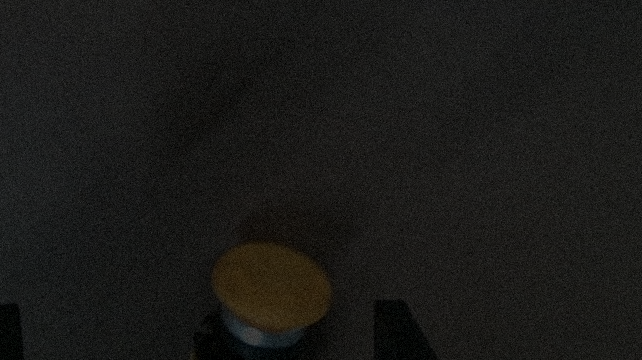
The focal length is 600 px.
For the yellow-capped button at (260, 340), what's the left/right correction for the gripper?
2 cm right.
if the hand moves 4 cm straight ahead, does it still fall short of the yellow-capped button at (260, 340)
No.
